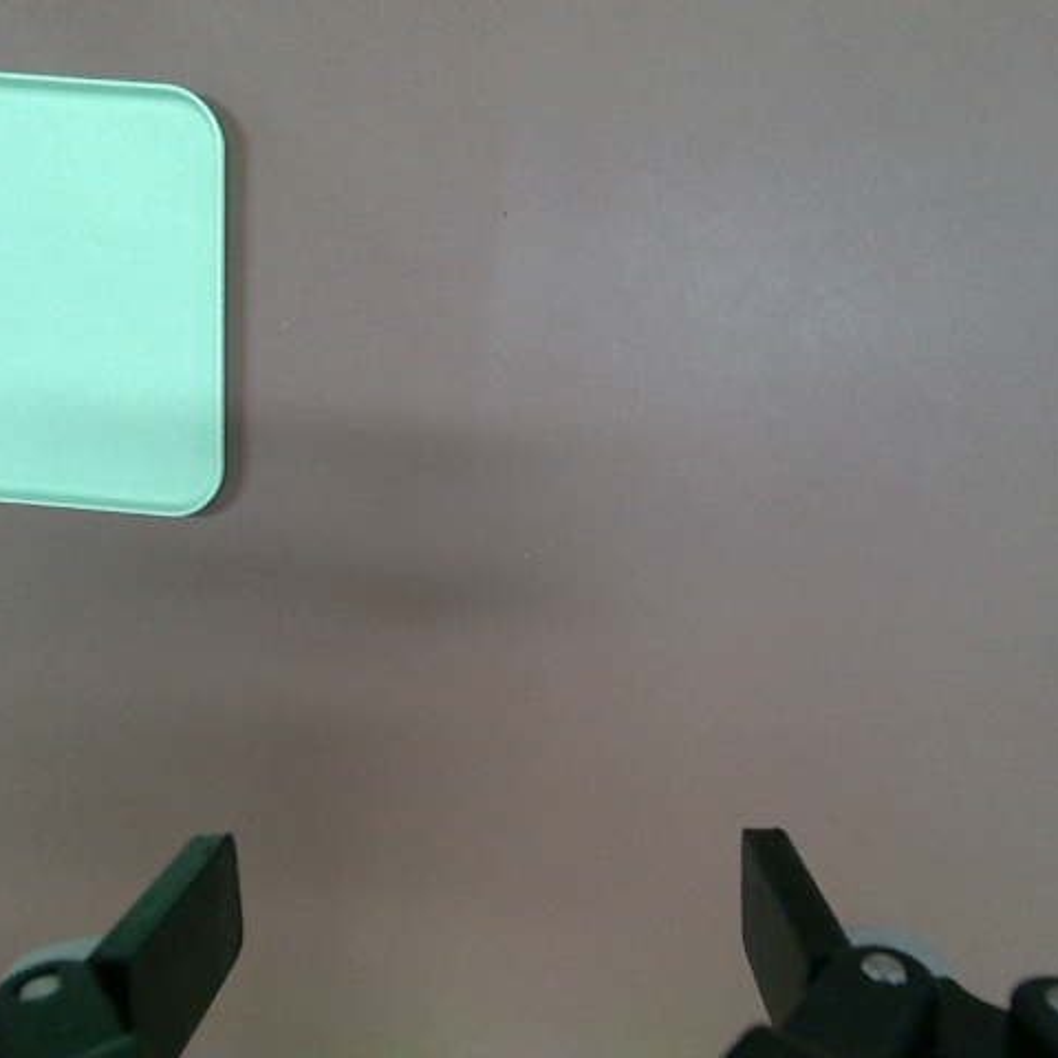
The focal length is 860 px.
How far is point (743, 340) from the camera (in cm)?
53.2
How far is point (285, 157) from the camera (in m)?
0.524
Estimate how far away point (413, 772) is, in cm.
60.3
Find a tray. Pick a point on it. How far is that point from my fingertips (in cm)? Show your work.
Where the fingertips would meet: pixel (491, 843), depth ≈ 16.4 cm
Tray: pixel (29, 221), depth ≈ 53.6 cm
Forward = object depth - fingertip depth = 53.6 - 16.4 = 37.2 cm
Right of the fingertips ≈ -31.8 cm
Down from the fingertips ≈ -25.7 cm
Total distance = sqrt(forward^2 + right^2 + down^2) = sqrt(37.2^2 + (-31.8)^2 + (-25.7)^2) = 55.3 cm
